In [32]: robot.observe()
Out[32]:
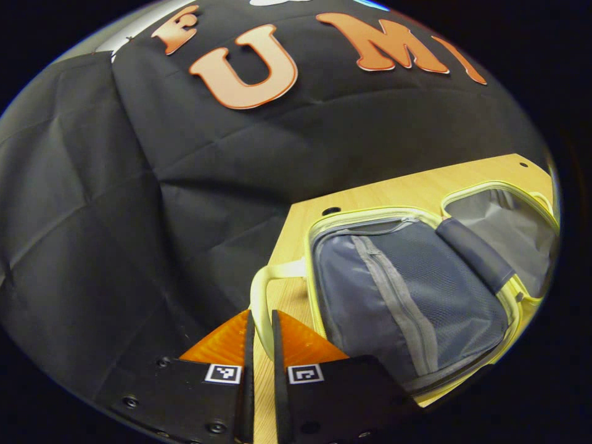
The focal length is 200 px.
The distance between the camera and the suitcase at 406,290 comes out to 20.4 centimetres.
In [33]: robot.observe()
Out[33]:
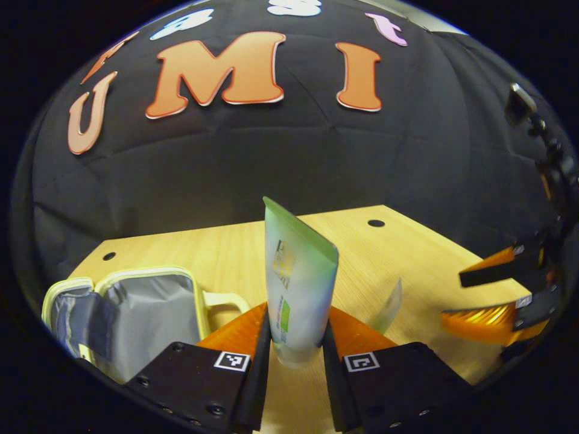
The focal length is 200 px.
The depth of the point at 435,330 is 18.4 centimetres.
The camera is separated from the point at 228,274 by 38.2 centimetres.
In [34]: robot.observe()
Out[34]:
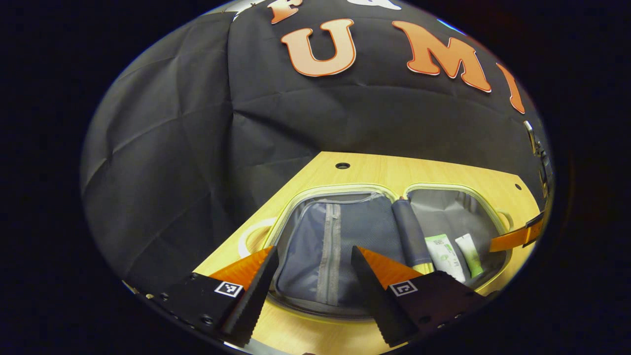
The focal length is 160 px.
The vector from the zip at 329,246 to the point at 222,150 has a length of 79.0 centimetres.
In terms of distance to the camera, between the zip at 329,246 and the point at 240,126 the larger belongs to the point at 240,126.
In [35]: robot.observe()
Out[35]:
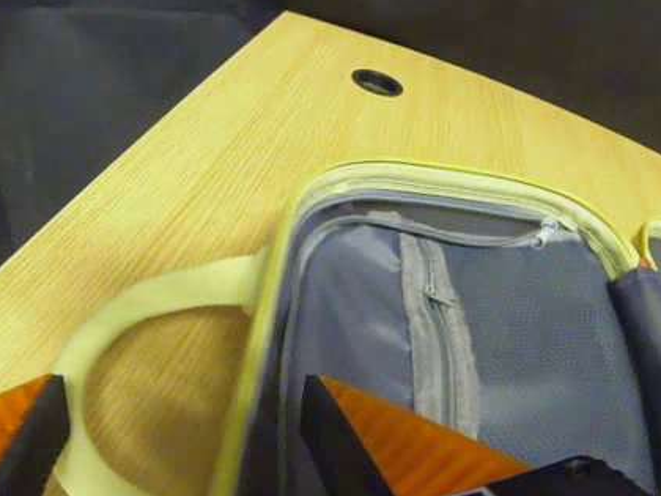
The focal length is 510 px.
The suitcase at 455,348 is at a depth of 25.0 centimetres.
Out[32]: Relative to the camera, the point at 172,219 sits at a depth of 67.4 centimetres.
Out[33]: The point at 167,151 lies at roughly 43.7 centimetres from the camera.
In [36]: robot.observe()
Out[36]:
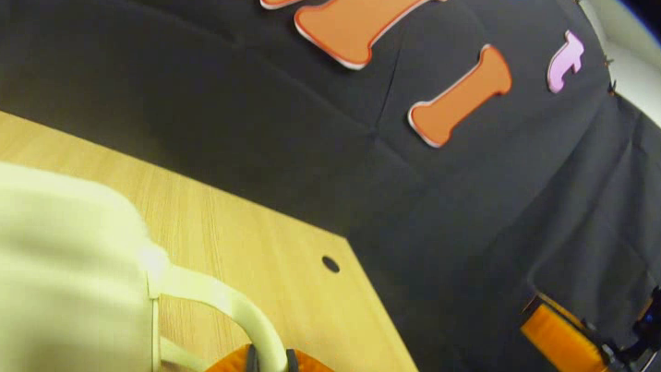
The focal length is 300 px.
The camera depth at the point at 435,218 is 74.1 centimetres.
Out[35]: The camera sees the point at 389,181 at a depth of 28.1 centimetres.
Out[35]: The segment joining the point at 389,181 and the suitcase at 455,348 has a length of 10.9 centimetres.
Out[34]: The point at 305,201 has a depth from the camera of 35.4 centimetres.
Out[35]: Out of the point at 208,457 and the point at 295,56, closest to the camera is the point at 208,457.
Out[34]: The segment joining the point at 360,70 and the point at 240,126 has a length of 66.2 centimetres.
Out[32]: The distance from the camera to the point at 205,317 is 76.4 centimetres.
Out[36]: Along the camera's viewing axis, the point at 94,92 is 38.8 centimetres out.
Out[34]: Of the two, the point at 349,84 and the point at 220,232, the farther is the point at 220,232.
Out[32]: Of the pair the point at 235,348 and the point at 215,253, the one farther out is the point at 215,253.
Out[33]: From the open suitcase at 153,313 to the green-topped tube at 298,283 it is 32.3 centimetres.
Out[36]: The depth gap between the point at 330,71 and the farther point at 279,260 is 9.2 centimetres.
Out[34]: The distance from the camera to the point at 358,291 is 16.1 centimetres.
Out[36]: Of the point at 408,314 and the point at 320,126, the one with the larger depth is the point at 408,314.
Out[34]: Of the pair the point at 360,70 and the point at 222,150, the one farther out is the point at 222,150.
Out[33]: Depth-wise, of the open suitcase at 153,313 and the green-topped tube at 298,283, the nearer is the green-topped tube.
